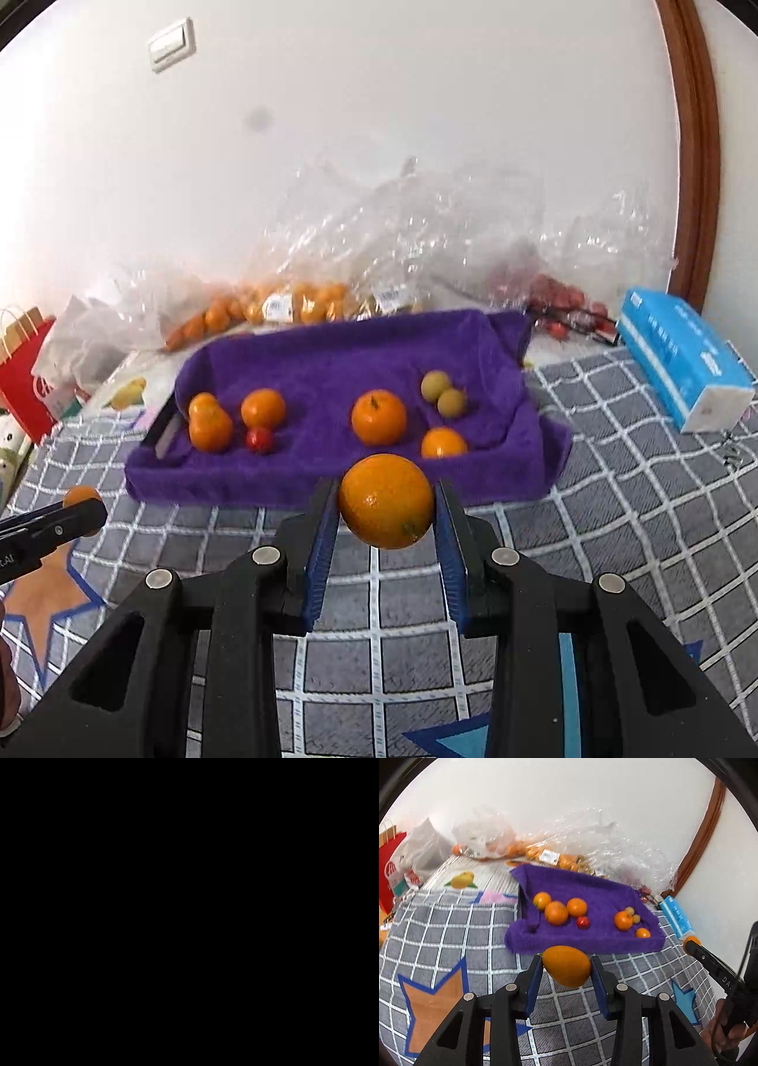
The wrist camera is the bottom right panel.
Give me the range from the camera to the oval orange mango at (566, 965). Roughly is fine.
10 cm.

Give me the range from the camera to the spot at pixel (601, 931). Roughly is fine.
28 cm.

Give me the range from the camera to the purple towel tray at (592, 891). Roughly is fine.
38 cm.

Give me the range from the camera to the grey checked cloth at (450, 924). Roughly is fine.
19 cm.

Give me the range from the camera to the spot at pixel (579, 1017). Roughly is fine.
16 cm.

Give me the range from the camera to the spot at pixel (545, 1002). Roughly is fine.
16 cm.

